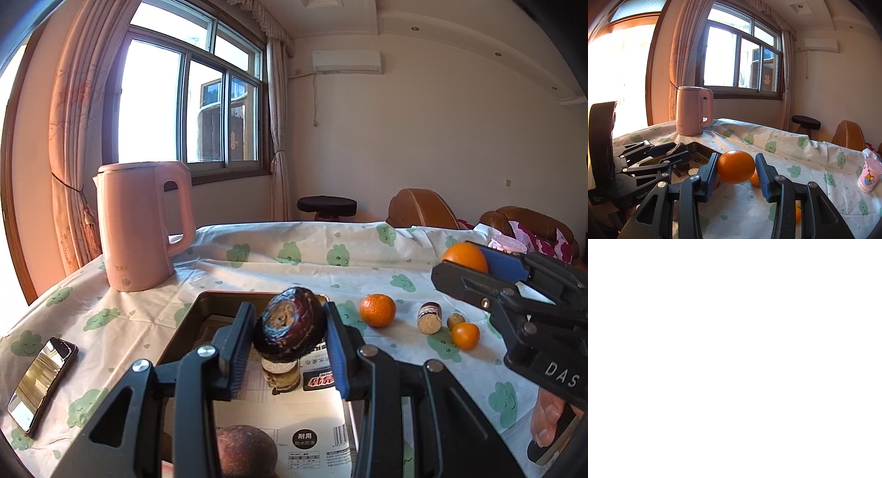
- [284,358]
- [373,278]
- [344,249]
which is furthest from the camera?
[344,249]

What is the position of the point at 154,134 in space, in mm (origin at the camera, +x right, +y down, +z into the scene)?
(-803, -704, 1045)

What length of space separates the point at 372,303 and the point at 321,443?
0.17 meters

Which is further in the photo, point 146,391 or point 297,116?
point 297,116

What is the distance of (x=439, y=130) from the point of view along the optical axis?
1.80 m

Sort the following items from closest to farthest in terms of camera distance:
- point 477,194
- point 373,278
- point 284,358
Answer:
point 284,358
point 373,278
point 477,194

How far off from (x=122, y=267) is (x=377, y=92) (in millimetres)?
2729

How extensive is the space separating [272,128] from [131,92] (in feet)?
5.08

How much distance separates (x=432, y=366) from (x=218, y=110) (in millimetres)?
2040

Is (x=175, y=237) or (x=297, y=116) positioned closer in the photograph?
(x=175, y=237)

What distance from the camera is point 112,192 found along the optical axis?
261mm

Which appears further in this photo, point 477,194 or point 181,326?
point 477,194

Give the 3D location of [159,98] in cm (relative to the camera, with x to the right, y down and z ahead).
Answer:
(-79.2, -94.5, 98.4)

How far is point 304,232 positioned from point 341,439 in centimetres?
37.0

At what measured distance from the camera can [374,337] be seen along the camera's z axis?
0.23 metres

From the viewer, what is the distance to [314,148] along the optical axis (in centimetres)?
239.0

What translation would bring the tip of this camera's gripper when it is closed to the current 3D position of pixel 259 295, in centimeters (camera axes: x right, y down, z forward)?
(-3.1, 1.6, 12.0)

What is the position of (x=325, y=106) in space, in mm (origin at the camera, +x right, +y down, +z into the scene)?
(438, -1668, 2160)

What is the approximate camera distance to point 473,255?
3.88 inches

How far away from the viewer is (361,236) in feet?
1.44

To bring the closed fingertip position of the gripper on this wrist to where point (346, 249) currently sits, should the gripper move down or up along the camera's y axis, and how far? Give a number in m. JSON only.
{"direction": "up", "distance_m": 0.039}

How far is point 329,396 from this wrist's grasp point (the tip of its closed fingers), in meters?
0.10

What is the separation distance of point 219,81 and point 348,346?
2.11 meters

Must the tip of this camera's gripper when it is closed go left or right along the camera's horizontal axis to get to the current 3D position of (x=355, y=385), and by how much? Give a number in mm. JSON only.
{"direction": "right", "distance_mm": 23}

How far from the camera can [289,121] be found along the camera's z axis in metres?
2.35

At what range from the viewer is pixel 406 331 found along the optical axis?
240 millimetres

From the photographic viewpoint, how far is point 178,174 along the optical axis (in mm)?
324
